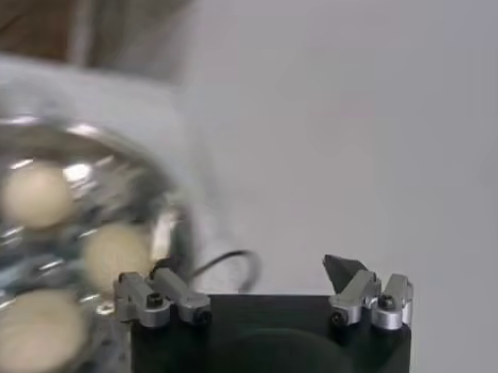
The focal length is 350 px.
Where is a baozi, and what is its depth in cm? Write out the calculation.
Location: (35, 196)
Opposite edges: (35, 161), (35, 229)
Apparent size = 229 − 161 = 68 px
Real size ≈ 7.2 cm
Distance from the camera = focal length × real size / apparent size = 350 × 7.2 / 68 = 37.1 cm
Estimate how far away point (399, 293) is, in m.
0.157
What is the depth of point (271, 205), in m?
0.559
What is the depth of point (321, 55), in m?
0.477
